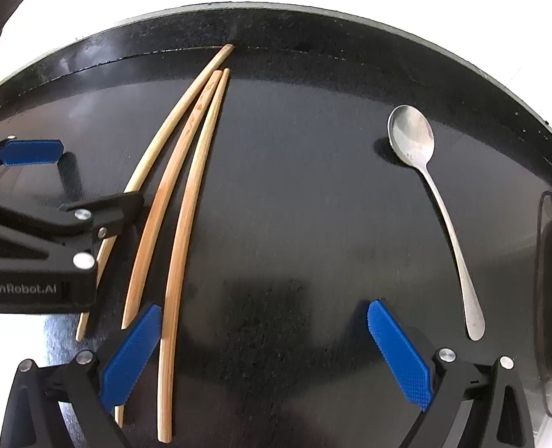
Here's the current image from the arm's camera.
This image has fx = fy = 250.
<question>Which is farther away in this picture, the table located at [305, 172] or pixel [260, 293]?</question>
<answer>table located at [305, 172]</answer>
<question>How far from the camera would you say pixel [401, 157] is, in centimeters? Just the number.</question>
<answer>14.0</answer>
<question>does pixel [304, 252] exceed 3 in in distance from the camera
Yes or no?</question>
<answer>yes</answer>
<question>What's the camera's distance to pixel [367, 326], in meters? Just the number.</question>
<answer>0.110</answer>
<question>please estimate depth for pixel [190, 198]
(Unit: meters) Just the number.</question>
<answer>0.123</answer>
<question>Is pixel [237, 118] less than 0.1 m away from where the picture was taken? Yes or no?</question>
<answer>no</answer>
